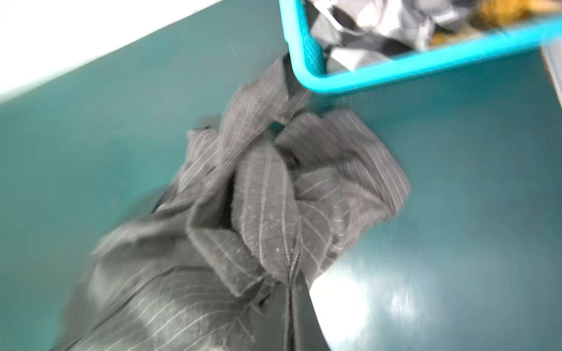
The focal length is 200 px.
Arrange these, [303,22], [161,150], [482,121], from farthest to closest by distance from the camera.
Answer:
[161,150] > [482,121] > [303,22]

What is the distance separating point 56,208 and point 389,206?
663mm

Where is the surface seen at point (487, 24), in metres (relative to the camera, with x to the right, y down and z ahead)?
(0.229, -0.154, 0.220)

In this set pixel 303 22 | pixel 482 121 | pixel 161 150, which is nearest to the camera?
pixel 303 22

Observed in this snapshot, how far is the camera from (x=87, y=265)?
1.329 ft

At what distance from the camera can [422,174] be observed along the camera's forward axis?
273 millimetres

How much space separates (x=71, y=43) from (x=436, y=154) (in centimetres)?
75.6

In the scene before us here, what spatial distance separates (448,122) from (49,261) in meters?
0.794

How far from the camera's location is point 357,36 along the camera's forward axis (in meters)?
0.228

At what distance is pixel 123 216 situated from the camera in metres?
0.389

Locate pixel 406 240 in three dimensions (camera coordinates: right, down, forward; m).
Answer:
(0.171, 0.091, 0.274)

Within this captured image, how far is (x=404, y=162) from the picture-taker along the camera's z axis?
0.278m

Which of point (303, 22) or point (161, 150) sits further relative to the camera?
point (161, 150)

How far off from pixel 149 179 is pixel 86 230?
0.186 meters

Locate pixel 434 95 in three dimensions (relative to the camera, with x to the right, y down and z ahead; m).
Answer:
(0.210, -0.099, 0.274)

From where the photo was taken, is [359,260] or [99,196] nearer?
[359,260]

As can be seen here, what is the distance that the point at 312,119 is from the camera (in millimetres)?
295

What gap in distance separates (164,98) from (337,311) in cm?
45.8

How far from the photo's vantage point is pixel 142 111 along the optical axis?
390 mm

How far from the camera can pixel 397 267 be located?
10.82 inches

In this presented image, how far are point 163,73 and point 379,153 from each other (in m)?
0.413

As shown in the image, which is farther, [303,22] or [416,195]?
[416,195]

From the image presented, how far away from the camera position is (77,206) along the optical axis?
1.373 feet
